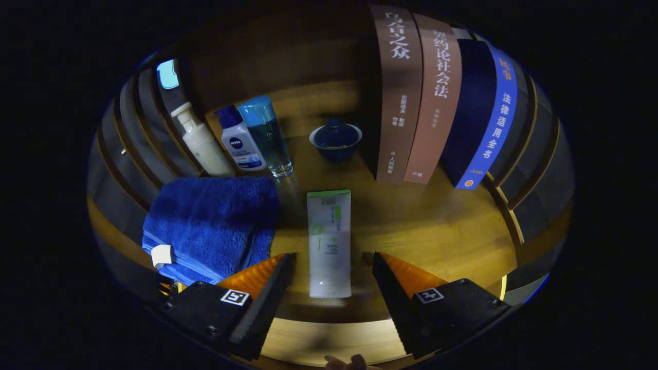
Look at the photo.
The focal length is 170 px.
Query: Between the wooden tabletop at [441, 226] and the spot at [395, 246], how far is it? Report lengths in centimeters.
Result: around 6.8 centimeters
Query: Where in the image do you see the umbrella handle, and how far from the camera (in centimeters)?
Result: I'd need a view that shows the umbrella handle, and this one doesn't.
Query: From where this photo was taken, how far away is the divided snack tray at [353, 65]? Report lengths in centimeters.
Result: The camera can't see the divided snack tray from here.
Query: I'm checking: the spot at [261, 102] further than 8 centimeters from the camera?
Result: yes
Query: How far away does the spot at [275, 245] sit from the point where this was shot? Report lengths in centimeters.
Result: around 17.6 centimeters
